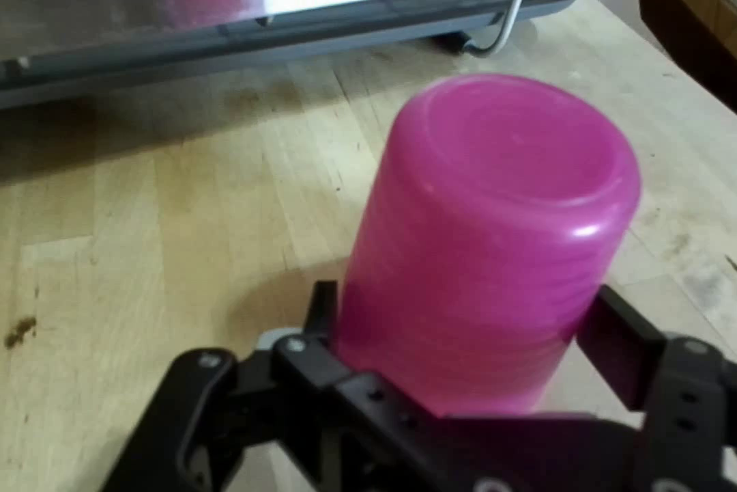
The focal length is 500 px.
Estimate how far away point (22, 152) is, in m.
0.213
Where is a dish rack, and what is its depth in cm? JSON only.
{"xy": [59, 27], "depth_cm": 15.6}
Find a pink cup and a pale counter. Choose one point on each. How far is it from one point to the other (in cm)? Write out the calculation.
Pink cup: at (482, 252), depth ≈ 10.5 cm
Pale counter: at (127, 273), depth ≈ 18.0 cm
Offset across the image ≈ 11.0 cm
Depth offset = 18.0 - 10.5 = 7.5 cm
Total distance = √(offset across the image² + depth offset²) = √(11.0² + 7.5²) = 13.3 cm
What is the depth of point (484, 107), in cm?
12.0
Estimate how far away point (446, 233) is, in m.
0.106
